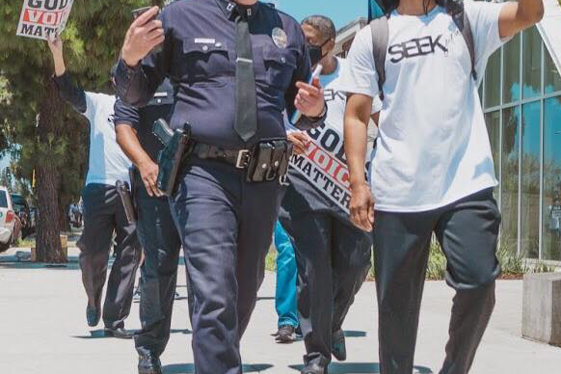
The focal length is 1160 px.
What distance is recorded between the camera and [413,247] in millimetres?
4603

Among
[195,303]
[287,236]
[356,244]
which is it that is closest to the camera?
[195,303]

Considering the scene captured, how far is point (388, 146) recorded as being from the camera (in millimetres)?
4625

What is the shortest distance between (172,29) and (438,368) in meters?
3.35

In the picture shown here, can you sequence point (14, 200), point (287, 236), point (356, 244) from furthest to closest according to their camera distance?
point (14, 200)
point (287, 236)
point (356, 244)

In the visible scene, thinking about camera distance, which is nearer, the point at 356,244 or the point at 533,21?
the point at 533,21

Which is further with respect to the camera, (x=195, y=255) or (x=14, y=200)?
(x=14, y=200)

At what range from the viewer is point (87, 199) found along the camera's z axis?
8.31m

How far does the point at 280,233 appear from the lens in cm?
847

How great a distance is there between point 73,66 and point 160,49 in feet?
55.4

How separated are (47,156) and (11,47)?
6.83ft

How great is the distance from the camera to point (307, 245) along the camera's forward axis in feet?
22.1

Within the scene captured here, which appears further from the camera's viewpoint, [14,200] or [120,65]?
[14,200]

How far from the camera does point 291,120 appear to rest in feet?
17.1

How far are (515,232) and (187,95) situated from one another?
17435 millimetres

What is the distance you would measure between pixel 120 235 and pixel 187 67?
383 centimetres

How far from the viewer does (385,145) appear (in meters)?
4.65

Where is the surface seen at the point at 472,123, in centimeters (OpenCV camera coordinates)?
(77, -25, 464)

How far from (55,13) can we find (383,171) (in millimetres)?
5664

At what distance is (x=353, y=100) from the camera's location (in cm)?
474

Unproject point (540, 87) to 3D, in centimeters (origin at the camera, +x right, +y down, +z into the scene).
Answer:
(450, -173, 2014)

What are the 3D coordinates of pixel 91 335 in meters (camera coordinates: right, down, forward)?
(-1.43, 1.12, 8.81)

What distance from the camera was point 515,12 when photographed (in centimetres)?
464
